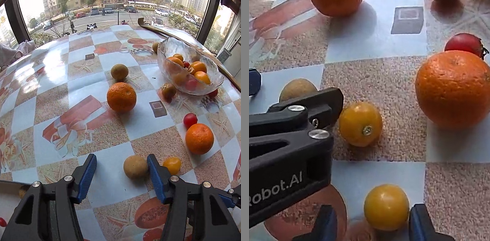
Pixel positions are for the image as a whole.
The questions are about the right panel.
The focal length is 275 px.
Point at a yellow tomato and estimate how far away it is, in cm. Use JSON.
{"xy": [386, 206], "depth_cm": 11.8}
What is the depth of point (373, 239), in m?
0.130
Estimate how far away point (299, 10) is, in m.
0.197
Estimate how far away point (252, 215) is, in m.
0.073
